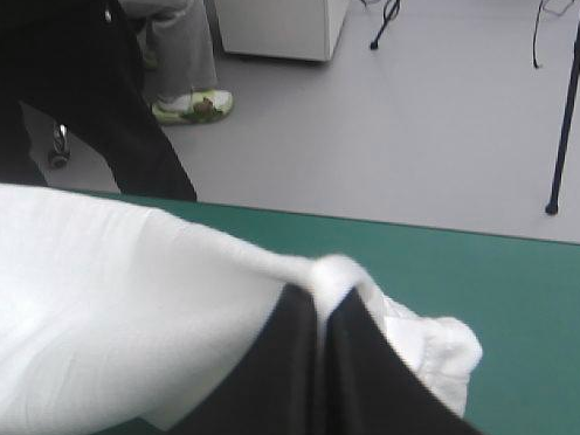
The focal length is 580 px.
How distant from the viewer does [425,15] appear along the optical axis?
210.5cm

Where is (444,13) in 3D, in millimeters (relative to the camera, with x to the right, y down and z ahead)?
(580, -765, 2098)

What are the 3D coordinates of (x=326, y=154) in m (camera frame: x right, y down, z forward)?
(0.109, -0.185, 1.695)

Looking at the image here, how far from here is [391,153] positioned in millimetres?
1674

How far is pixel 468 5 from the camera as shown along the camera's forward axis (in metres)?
2.118

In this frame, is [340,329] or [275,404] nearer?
[275,404]

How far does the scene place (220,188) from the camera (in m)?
1.649

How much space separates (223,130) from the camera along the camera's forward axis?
180.4 cm

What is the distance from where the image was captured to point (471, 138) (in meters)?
1.680

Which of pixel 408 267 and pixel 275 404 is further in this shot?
pixel 408 267

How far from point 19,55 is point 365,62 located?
1.323 m

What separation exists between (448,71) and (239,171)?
0.788 metres

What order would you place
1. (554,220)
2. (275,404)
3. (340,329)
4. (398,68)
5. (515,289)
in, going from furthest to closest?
(398,68), (554,220), (515,289), (340,329), (275,404)

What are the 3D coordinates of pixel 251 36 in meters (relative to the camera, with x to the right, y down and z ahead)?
(-0.131, -0.620, 1.947)

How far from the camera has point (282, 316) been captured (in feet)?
0.337

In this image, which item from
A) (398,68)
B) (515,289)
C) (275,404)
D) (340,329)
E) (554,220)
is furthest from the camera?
(398,68)

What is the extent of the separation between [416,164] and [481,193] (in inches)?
7.80

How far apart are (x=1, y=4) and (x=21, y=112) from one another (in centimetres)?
33.3

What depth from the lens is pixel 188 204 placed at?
62.2cm

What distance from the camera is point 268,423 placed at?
7.3 cm

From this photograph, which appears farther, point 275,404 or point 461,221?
point 461,221

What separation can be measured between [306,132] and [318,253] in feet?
4.049

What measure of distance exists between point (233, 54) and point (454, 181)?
3.122ft
